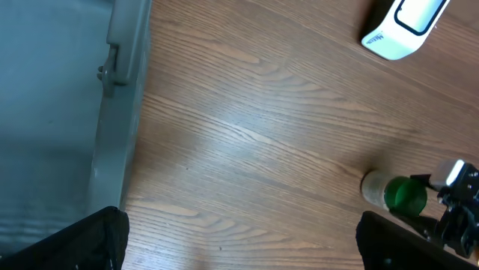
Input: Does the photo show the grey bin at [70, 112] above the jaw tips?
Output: yes
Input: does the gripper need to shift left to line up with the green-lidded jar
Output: no
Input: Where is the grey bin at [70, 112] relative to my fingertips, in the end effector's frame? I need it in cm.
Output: left by 25.3 cm, down by 5.5 cm, forward by 26.6 cm
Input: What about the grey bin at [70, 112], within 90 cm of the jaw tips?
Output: yes
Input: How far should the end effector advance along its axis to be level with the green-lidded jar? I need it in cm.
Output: 25.0 cm
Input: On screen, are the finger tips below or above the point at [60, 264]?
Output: above
